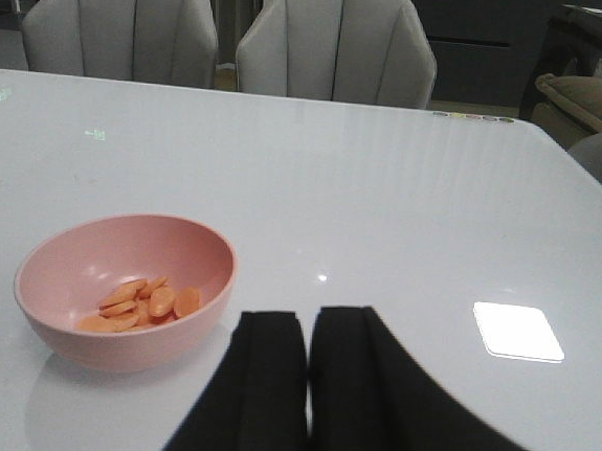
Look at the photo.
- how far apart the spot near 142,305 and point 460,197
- 15.4 inches
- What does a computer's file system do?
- It organizes how files are stored and found on a storage device.
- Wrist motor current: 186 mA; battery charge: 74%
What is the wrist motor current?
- The wrist motor current is 186 mA.
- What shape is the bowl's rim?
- Round
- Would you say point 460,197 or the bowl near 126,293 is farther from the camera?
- point 460,197
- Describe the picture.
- A pink bowl holding small orange pieces sits on a white table near a small white square, with grey chairs behind and dark gripper fingers in front.
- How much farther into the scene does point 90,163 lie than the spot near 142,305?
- 8.9 inches
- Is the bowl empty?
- No, there are small orange pieces in it.
